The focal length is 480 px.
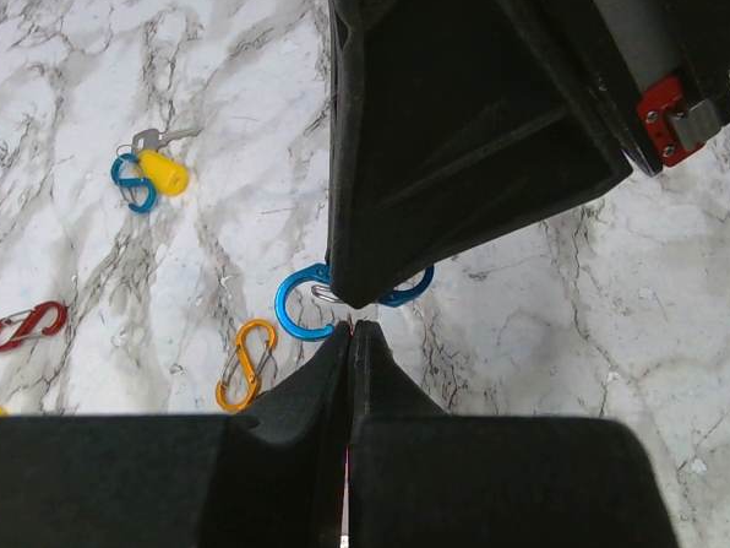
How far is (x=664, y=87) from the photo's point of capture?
0.258 ft

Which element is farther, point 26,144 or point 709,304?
point 26,144

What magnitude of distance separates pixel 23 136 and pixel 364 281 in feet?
1.23

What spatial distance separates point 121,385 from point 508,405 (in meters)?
0.21

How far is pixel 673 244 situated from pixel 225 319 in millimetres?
249

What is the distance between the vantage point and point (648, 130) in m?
0.08

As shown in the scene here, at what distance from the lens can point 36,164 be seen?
36.1 cm

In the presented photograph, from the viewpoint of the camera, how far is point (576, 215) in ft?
0.86

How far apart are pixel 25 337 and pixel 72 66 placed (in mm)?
235

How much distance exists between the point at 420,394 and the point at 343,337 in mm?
40

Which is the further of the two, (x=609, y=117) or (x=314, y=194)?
(x=314, y=194)

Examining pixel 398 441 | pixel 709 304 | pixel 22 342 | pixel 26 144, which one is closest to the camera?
pixel 398 441

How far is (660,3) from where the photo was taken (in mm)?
69

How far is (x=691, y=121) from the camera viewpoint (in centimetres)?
8.1

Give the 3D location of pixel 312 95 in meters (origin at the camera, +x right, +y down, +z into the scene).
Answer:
(-0.036, -0.125, 0.335)

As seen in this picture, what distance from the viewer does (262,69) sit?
0.35m

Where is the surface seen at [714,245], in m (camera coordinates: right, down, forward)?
(0.182, -0.015, 0.242)

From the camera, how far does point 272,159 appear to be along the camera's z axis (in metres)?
0.32

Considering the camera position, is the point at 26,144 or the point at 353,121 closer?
the point at 353,121

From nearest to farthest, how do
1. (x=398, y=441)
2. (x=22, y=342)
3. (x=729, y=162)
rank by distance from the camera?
(x=398, y=441) → (x=729, y=162) → (x=22, y=342)

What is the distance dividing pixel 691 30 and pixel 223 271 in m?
0.26

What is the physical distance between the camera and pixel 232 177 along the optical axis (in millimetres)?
321

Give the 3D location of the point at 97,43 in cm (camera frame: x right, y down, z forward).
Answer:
(-22.4, -19.3, 40.4)
